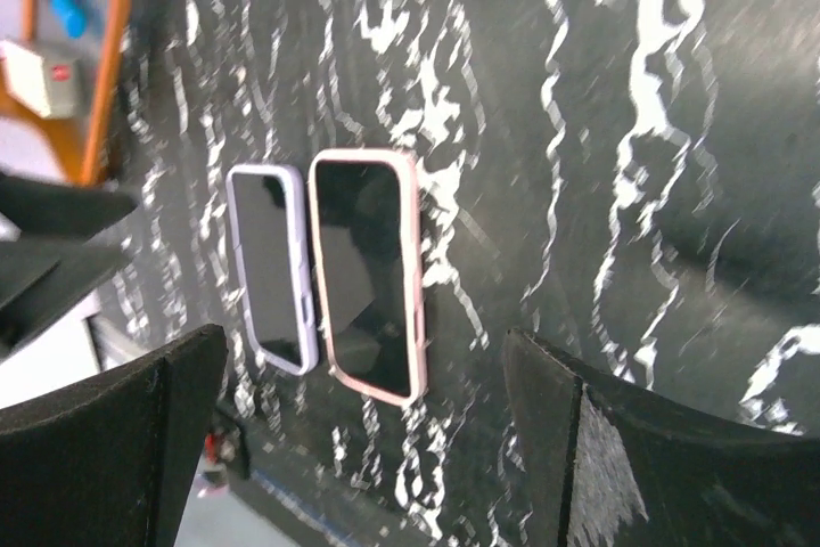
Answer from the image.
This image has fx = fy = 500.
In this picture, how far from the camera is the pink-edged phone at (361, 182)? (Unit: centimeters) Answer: 27.7
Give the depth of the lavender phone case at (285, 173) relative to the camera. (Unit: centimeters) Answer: 32.3
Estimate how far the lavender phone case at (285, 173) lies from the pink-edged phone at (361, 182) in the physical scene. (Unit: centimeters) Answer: 7.1
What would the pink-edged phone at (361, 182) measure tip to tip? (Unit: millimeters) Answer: 157
